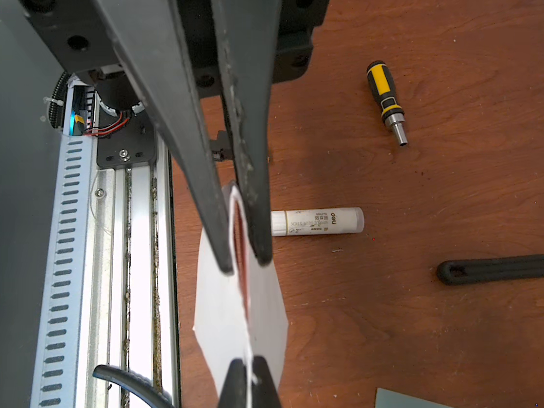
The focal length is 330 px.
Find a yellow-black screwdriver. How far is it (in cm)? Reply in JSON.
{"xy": [381, 80], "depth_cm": 42.0}
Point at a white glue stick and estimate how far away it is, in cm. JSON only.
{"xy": [313, 222], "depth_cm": 34.4}
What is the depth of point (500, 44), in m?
0.480
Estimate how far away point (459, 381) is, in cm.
30.1
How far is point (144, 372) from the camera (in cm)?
31.1
